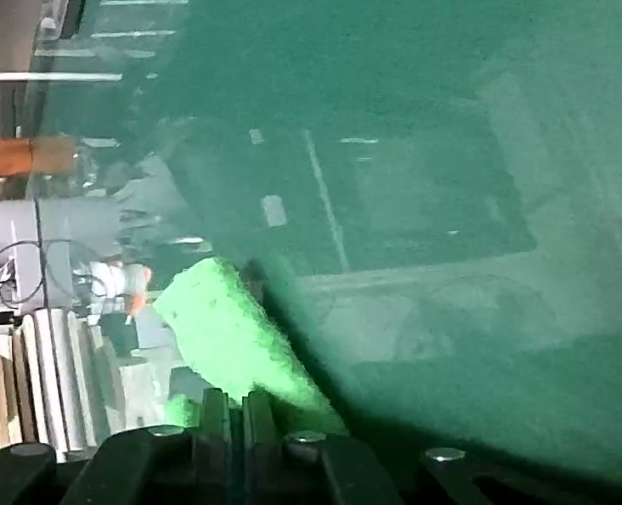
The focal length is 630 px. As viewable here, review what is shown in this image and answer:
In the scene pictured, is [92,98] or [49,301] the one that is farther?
[49,301]

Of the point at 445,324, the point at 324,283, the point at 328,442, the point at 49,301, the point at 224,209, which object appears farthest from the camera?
the point at 49,301

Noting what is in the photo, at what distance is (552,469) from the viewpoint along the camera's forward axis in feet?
0.325

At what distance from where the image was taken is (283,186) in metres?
0.174

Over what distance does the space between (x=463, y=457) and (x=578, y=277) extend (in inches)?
1.31

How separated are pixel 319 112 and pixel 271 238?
1.69 inches

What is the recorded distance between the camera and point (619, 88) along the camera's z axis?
0.084m

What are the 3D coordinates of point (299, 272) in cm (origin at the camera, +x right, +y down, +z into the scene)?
(-0.3, 0.5, 16.9)

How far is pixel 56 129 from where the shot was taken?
0.496 m

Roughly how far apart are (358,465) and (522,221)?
0.049 m

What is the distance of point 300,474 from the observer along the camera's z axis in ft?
0.303

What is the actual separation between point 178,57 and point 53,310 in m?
0.421

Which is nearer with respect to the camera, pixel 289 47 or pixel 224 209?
pixel 289 47

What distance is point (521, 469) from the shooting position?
105 mm

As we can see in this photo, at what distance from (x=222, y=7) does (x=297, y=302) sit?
0.105m

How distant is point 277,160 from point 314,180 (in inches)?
0.80

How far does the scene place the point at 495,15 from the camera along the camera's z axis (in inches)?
4.07

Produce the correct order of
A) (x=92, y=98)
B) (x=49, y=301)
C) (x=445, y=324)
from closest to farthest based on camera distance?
(x=445, y=324) → (x=92, y=98) → (x=49, y=301)

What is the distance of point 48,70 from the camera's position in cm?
53.3

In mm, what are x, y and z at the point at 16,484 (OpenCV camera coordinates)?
(-37, 30, 71)

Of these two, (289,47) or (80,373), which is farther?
(80,373)

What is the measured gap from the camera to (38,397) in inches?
23.03

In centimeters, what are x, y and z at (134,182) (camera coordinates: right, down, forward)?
(-8.5, -3.5, 29.7)
